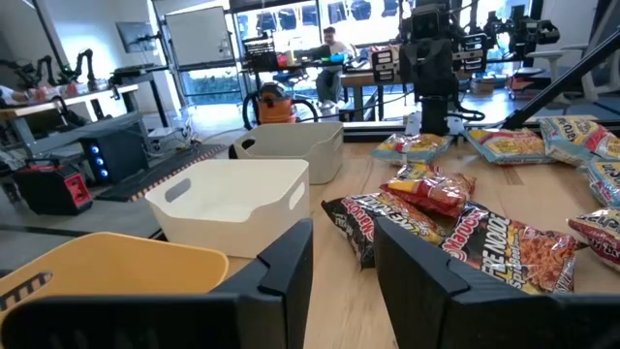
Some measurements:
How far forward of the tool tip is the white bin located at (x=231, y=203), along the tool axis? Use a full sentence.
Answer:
Projected onto the approach axis, the distance from the fingertips to the white bin located at (x=231, y=203) comes to 386 mm.
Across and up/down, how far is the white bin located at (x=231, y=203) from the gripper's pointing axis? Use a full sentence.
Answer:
The sideways and vertical offset from the gripper's axis to the white bin located at (x=231, y=203) is 149 mm left and 164 mm down.
